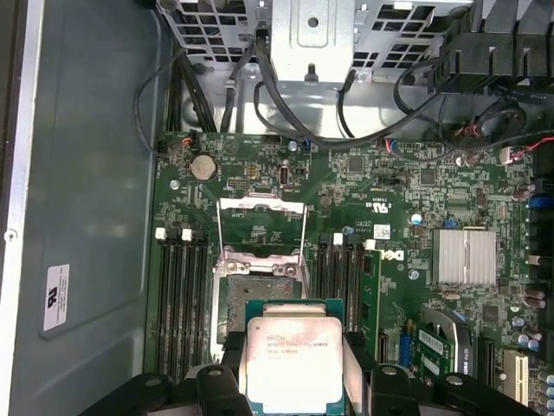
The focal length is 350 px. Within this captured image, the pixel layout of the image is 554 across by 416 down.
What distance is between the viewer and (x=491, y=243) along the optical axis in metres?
0.264

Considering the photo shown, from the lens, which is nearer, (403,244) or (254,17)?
(254,17)

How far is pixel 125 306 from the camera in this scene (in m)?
0.241

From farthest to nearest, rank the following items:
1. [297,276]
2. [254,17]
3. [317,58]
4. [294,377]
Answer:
[297,276]
[254,17]
[317,58]
[294,377]

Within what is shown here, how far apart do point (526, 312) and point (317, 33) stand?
261mm

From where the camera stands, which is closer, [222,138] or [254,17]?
[254,17]

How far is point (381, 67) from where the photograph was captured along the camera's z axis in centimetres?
28.5

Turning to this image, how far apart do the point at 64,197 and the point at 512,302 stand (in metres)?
0.317

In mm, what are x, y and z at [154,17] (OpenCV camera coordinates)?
(-95, -153, 268)

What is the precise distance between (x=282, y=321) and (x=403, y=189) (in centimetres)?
17.1

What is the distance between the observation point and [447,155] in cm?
27.6

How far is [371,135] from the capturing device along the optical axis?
27.0 centimetres

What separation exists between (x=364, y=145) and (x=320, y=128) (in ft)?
0.134

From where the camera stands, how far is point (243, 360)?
134mm

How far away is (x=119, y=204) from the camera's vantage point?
0.745 ft

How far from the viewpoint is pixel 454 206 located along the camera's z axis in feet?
0.897

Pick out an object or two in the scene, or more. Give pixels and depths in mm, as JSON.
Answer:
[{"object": "cpu cover", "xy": [243, 204], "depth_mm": 233}, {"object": "motherboard", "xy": [381, 173], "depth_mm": 277}]

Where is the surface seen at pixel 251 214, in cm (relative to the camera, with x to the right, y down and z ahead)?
(-1.9, 0.2, 27.7)
